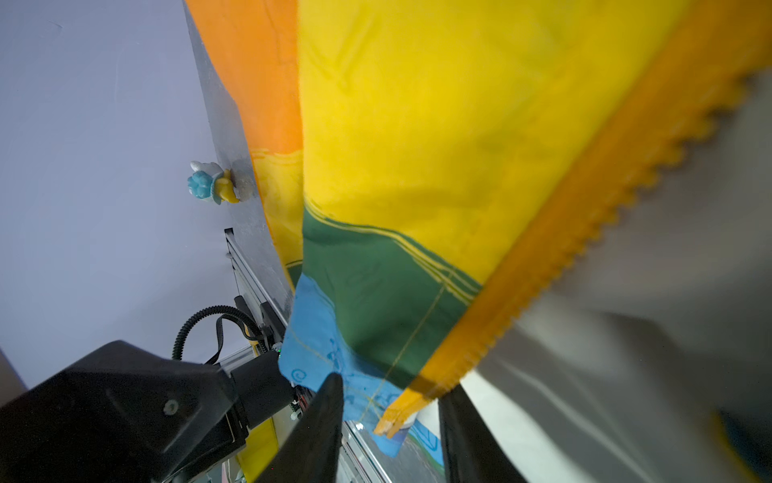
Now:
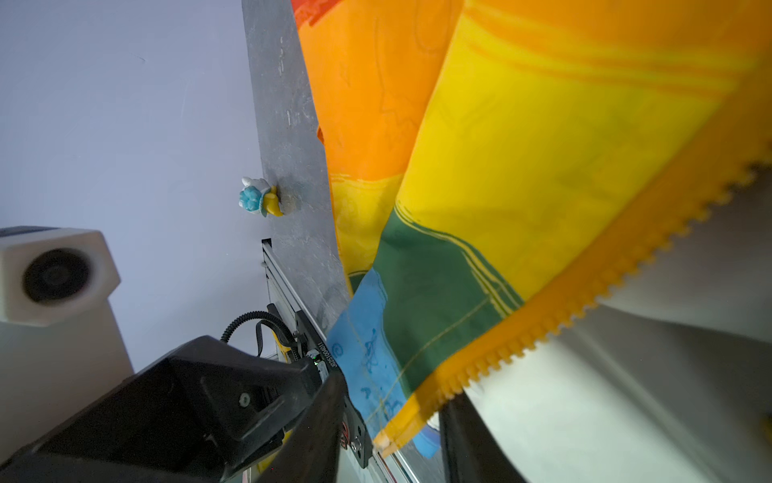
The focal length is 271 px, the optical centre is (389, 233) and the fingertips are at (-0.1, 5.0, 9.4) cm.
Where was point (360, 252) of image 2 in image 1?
[294, 238]
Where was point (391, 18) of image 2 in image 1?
out of view
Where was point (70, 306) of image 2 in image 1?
out of view
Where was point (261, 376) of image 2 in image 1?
[172, 381]
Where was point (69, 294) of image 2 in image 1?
out of view
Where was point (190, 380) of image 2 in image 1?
[94, 393]
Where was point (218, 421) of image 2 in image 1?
[135, 435]
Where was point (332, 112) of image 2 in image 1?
[230, 69]
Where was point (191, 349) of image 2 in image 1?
[93, 359]
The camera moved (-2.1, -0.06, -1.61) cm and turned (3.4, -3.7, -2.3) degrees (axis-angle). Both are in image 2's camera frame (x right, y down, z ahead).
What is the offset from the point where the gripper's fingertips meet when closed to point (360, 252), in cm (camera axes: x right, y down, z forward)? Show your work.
In image 1: (294, 238)
Lens distortion: small
With the camera's turn undone = (294, 238) rotated by (-3.4, 3.7, 2.3) degrees = (313, 250)
Shift in x = 313 - 360 = -47 px
Pixels from centre = 313 - 389 = -76 px
Depth = (focal length · move right - pixels from centre · move ahead) / shift = (271 · (-2.1) - (-76) · (-1.61)) / (-47) = (-569.1 - 122.36) / (-47) = -691.46 / (-47) = 14.7 cm
Right of the camera = (x - centre x) · depth / focal length = (360 - 389) · 14.7 / 271 = -1.6 cm
Down from the camera = (y - centre y) · depth / focal length = (252 - 233) · 14.7 / 271 = 1.0 cm
From the fingertips = (right, down, depth) - fingertips = (-1.6, 1.0, 14.7) - (-0.1, 5.0, 9.4) = (-1.5, -4.0, 5.3) cm
Between the fingers? no
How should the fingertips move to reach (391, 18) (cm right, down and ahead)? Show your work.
In image 1: out of view, so can't triangulate
Depth by eye ≈ 8.5 cm
Right of the camera ≈ 0.0 cm
Down from the camera ≈ -6.3 cm
From the fingertips = (right, down, depth) - fingertips = (0.0, -6.3, 8.5) - (-0.1, 5.0, 9.4) = (0.1, -11.3, -0.9) cm
Between the fingers? no
